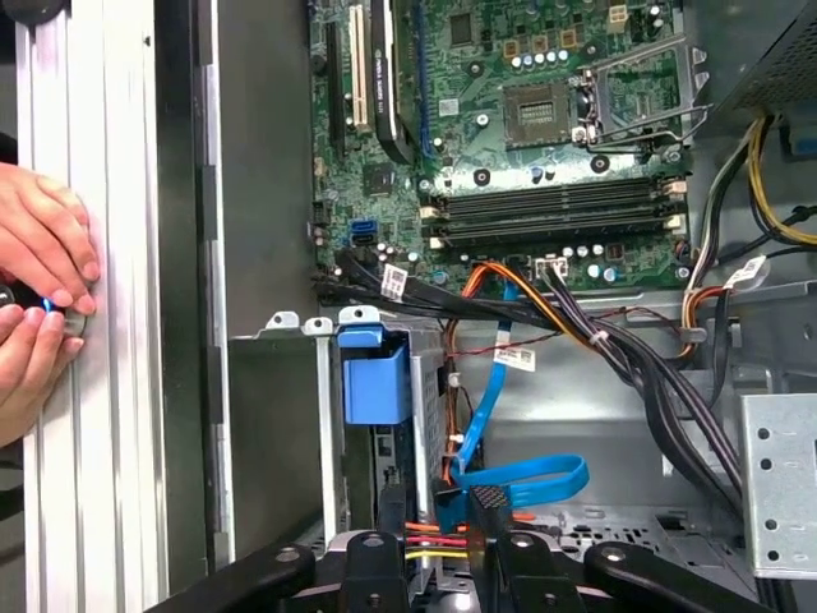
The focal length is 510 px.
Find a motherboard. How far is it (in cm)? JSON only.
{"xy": [506, 130], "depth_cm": 33.5}
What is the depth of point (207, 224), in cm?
21.3
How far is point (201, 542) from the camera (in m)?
0.202
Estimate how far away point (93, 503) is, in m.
0.426
